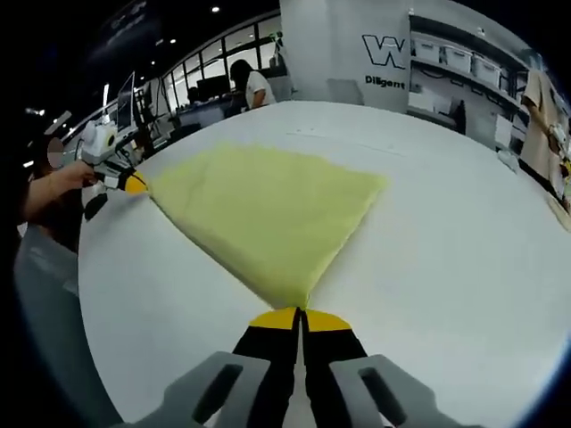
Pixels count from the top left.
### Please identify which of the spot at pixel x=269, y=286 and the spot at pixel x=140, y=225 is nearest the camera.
The spot at pixel x=269, y=286

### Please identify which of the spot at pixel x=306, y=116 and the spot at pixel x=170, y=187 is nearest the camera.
The spot at pixel x=170, y=187

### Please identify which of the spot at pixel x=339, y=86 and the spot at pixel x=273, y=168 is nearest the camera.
The spot at pixel x=273, y=168

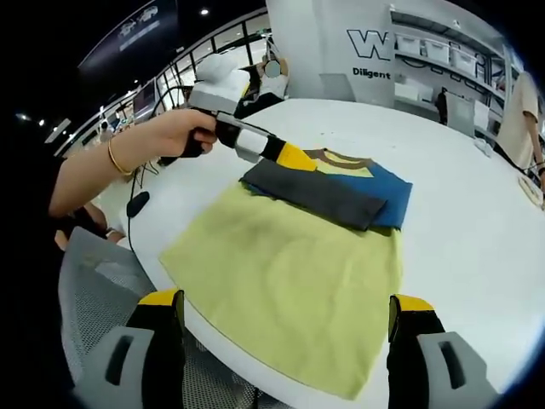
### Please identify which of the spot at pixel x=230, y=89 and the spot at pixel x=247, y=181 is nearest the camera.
The spot at pixel x=230, y=89

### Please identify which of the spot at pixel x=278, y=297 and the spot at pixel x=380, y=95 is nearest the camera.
The spot at pixel x=278, y=297

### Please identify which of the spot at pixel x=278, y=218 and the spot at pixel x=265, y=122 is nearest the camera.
The spot at pixel x=278, y=218

